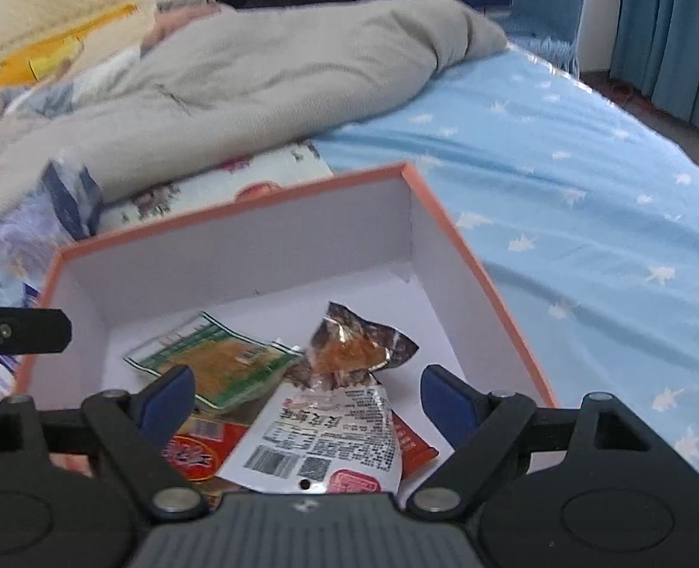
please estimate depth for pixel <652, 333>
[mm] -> 348 millimetres.
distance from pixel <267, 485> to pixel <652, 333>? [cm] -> 35.9 centimetres.
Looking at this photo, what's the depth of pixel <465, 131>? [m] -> 0.615 metres.
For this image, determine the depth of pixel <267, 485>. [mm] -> 260 millimetres.
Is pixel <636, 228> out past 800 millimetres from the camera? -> No.
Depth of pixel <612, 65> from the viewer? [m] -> 1.837 metres.
